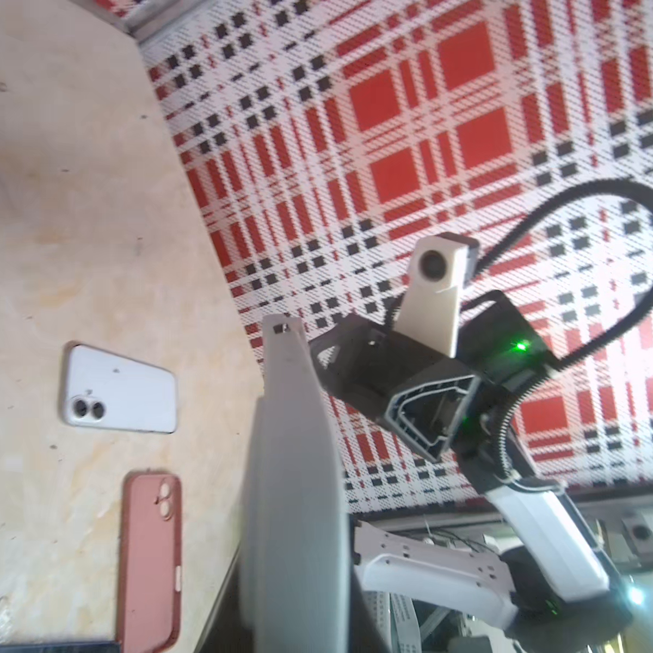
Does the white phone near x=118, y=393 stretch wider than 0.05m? yep
